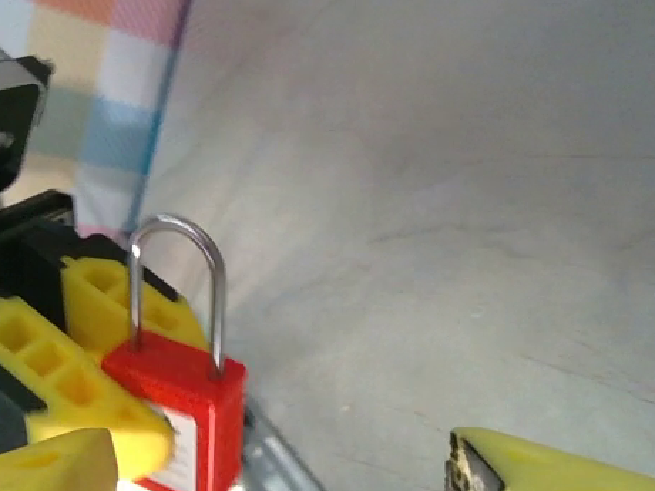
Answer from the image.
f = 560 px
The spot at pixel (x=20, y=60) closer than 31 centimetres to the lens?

Yes

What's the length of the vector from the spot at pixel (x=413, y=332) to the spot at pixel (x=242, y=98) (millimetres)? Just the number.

301

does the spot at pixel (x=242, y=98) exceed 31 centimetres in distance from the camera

Yes

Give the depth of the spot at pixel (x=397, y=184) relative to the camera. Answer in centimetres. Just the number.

36.2

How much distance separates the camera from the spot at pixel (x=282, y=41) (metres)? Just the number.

0.487

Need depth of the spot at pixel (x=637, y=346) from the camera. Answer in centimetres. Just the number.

24.7

